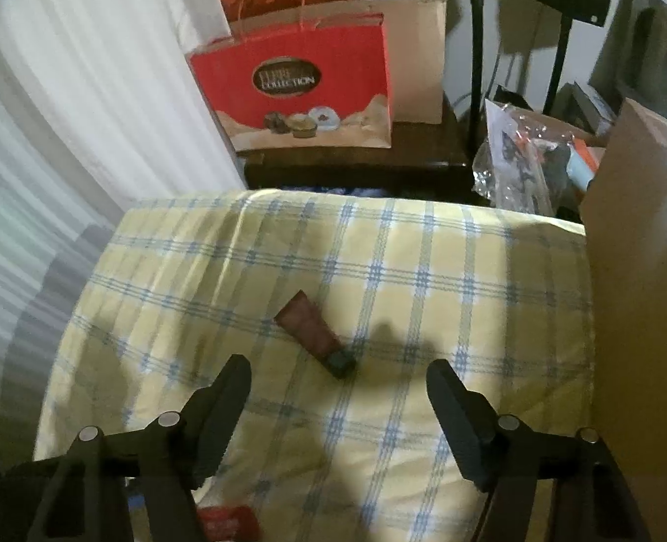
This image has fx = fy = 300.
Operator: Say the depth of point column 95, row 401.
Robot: 17.0 cm or so.
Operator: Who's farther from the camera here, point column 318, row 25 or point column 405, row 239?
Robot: Probably point column 318, row 25.
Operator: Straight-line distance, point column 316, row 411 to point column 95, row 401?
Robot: Estimated: 18.5 cm.
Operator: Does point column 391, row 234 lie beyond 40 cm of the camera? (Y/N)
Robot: N
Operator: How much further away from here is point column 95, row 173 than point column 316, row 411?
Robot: Point column 95, row 173 sits 11.4 cm further back.
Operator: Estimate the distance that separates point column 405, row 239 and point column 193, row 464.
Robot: It's about 17.3 cm.
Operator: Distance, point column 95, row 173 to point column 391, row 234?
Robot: It's about 34.1 cm.
